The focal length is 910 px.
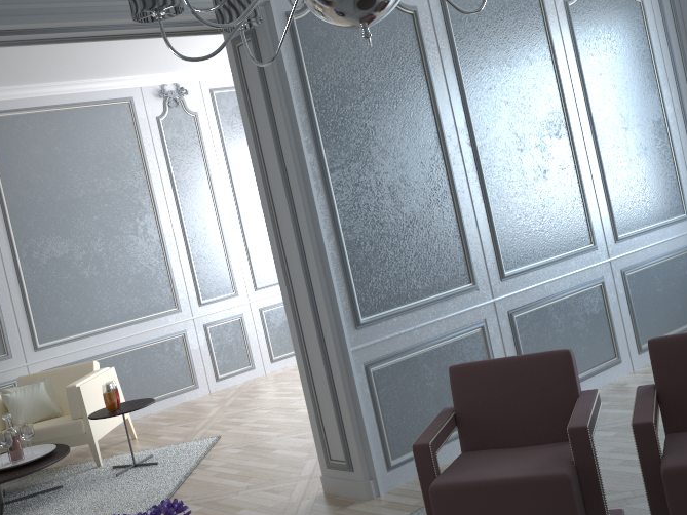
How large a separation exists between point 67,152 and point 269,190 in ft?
11.7

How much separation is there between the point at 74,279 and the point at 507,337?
3.78 m

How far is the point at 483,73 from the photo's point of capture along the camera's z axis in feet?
15.7

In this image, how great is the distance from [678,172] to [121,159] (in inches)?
167

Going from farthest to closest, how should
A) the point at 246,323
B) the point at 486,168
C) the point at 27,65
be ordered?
1. the point at 246,323
2. the point at 27,65
3. the point at 486,168

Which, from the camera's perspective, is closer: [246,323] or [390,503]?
[390,503]

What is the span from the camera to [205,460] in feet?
17.7

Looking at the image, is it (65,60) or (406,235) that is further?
(65,60)

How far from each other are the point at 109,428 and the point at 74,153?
2.32m

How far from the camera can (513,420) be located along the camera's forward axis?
3.26 meters

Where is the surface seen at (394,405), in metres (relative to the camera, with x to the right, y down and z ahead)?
(0.23, 0.68, 4.17)

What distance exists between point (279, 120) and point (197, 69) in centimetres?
411

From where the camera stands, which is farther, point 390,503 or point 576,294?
point 576,294

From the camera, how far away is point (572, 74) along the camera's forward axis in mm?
5269

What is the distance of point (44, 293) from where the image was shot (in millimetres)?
6890

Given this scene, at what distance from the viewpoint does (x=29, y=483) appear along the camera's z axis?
225 inches

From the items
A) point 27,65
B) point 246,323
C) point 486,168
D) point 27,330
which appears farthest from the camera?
point 246,323

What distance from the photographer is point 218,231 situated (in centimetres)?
792

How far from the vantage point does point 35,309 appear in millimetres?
6834

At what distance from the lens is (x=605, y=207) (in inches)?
210

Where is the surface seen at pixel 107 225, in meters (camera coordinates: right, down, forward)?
(-1.91, -0.26, 7.27)

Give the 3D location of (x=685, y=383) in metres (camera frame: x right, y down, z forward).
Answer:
(1.12, 0.41, 3.03)

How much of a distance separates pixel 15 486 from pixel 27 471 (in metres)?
0.83
